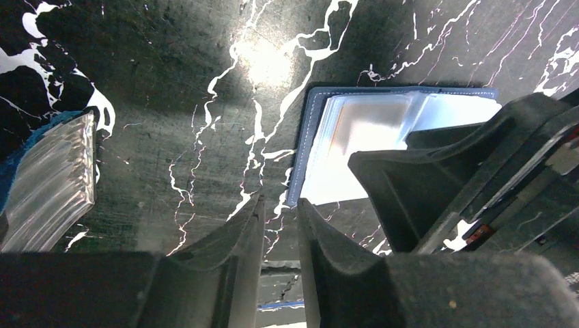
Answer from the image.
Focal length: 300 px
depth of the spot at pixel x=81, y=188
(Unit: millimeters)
162 millimeters.
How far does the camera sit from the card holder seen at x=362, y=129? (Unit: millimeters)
212 millimeters.
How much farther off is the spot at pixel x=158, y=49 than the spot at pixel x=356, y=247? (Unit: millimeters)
60 millimeters.
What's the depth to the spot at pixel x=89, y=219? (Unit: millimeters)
198 millimeters.
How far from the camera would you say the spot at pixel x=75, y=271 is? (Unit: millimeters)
32 millimeters.
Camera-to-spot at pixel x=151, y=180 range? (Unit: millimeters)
193 millimeters.
